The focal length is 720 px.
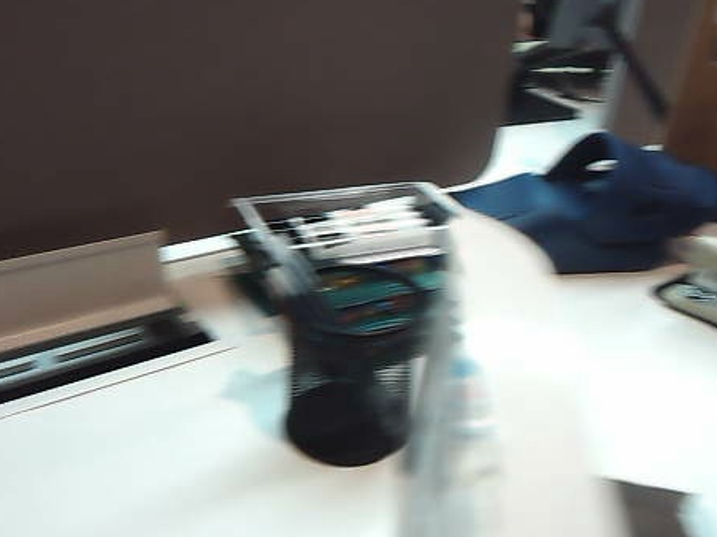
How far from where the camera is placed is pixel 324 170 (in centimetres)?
71.2

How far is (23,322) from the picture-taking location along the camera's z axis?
0.56m

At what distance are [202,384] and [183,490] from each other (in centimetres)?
10.3

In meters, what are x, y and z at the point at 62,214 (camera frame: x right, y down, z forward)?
(-0.234, -0.042, 0.585)

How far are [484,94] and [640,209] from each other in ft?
0.71

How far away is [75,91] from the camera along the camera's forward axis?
1.805ft

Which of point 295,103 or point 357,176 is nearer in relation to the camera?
point 295,103

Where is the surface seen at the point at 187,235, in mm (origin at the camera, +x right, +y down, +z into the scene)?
(-153, -30, 657)

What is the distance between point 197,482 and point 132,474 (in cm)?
4.0

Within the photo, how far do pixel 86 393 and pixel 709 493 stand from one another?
1.350 feet

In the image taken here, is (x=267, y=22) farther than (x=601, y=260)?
No

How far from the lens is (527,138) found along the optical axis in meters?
1.09

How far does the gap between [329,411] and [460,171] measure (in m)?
0.45

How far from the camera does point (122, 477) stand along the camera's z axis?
42.8 centimetres

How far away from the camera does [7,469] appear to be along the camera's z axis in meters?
0.43

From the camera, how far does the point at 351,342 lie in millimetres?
414

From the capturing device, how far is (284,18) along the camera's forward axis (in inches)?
24.39

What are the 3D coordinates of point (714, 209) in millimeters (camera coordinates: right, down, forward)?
(351, -58, 703)

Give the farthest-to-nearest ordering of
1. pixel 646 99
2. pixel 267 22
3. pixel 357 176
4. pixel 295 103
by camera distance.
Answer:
pixel 646 99, pixel 357 176, pixel 295 103, pixel 267 22

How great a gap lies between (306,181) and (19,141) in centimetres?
25.5

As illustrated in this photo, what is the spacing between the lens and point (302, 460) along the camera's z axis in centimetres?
44.8

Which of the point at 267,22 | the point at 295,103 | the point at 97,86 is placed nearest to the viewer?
the point at 97,86

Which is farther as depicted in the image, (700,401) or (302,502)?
(700,401)
